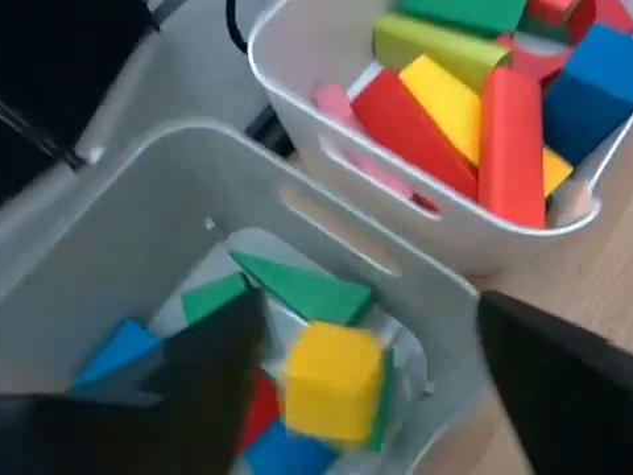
What gripper opening do I need for the small yellow block near column 332, row 364? In centimeters, please. Number only.
Answer:
3.0
Can you see whether the small yellow block near column 332, row 364 or the small red block near column 511, row 195 is farther from the camera?
Answer:
small red block
Between the small yellow block near column 332, row 364 and the blue block near column 596, row 91, what's the distance? In centimeters, please. Number only.
Answer:
14.5
